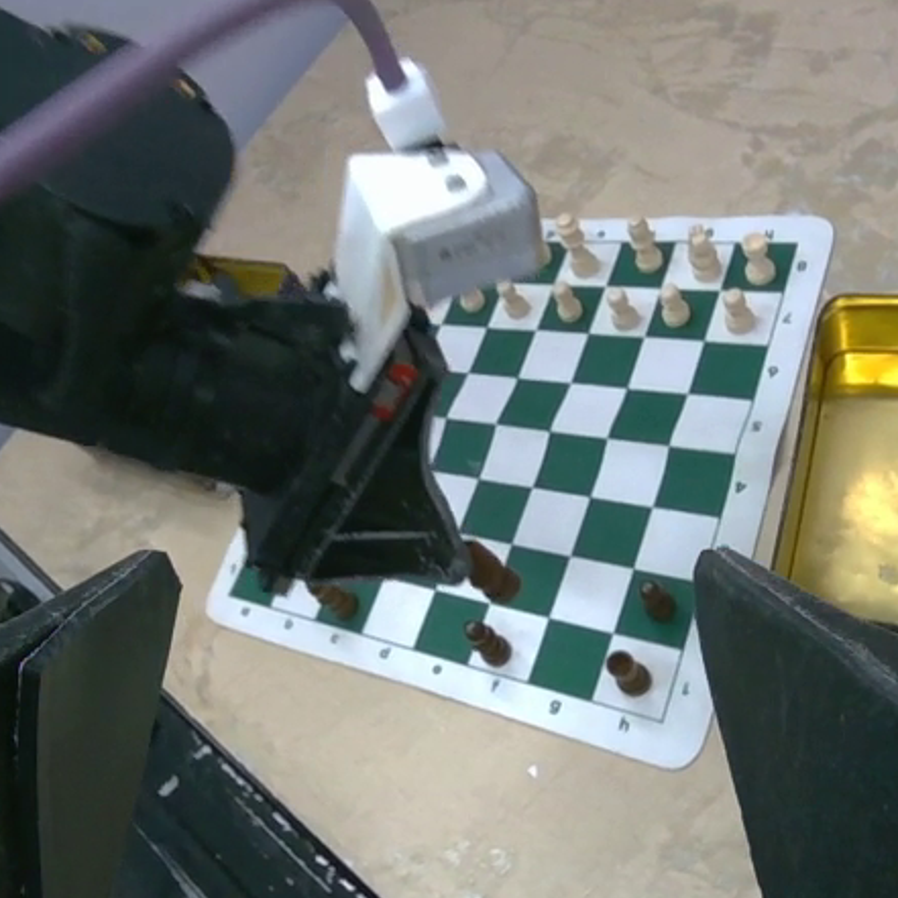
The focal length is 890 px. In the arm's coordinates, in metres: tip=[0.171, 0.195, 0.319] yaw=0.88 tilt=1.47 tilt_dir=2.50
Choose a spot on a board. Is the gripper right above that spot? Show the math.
Board: pixel (607, 426)
Spot straight below the gripper: (743, 848)
Offset right in the image ≈ -0.035 m
Offset up in the image ≈ 0.234 m
Image right, in the arm's axes = (cos(yaw), sin(yaw)) = (cos(0.88), sin(0.88)) = (0.637, 0.771)
Image up, in the arm's axes = (-sin(yaw), cos(yaw)) = (-0.771, 0.637)
Move = offset right * image right + offset up * image up = -0.035 * (0.637, 0.771) + 0.234 * (-0.771, 0.637) = (-0.203, 0.122) m
Goal = tip + move = (0.171, 0.195) + (-0.203, 0.122) = (-0.032, 0.317) m
Length of the move = sqrt((-0.203)^2 + 0.122^2) = 0.237 m
Lined up (within 0.02 m)? 0.237 >= 0.02, so no
